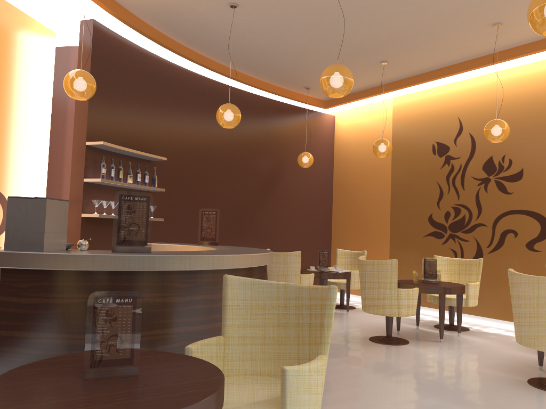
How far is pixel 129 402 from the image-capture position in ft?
5.26

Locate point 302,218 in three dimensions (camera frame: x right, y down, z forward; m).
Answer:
(0.58, 0.28, 9.42)

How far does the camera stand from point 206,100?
7.82m

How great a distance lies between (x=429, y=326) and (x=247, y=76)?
504 cm

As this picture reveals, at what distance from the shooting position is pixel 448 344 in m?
5.68

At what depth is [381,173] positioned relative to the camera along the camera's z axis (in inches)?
353

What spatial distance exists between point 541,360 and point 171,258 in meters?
3.90

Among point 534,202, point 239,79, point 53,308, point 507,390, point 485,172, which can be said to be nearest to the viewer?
point 53,308

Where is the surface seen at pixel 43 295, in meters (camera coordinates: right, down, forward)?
(-1.39, 0.55, 2.87)

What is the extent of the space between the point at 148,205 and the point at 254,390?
4.85 feet

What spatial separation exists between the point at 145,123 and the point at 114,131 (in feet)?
2.12

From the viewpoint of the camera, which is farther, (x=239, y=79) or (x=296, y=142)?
(x=296, y=142)

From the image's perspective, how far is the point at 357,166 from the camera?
31.1 feet

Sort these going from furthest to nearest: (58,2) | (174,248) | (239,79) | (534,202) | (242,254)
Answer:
1. (239,79)
2. (534,202)
3. (58,2)
4. (174,248)
5. (242,254)

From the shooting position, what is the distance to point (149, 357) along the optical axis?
7.13 feet

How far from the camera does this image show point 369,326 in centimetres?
664

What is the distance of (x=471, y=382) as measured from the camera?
4.23 metres

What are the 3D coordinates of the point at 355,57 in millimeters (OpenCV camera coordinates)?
(1274, -2257, 7266)

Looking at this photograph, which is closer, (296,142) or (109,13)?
(109,13)

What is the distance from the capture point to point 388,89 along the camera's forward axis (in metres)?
8.40

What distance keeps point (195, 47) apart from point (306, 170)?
3.48 m

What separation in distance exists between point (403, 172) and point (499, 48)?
260 cm
